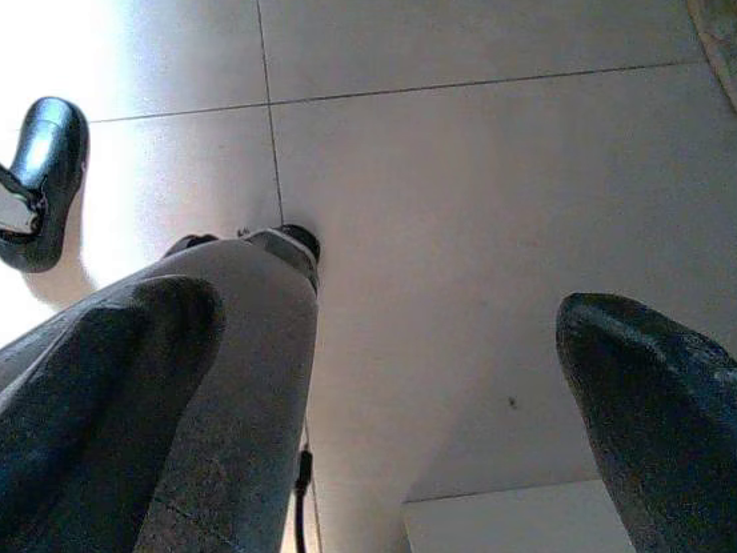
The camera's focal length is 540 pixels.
The spot at pixel (416, 385) lies at roughly 63.3 centimetres from the camera.
The spot at pixel (677, 83) lies at a distance from the tiled floor at (479, 148) of about 23.3 centimetres.
Along the camera's viewing axis, the tiled floor at (479, 148) is 59.3 centimetres out.
Looking through the camera, the spot at pixel (257, 103) is about 57.0 centimetres away.
The spot at pixel (96, 31) has a depth from the camera of 54.9 centimetres.
The segment joining the spot at pixel (331, 112) and the spot at pixel (96, 31) has a length of 26.1 centimetres.
The direct distance between the spot at pixel (479, 89) and the spot at pixel (257, 103) works out to 23.9 centimetres.
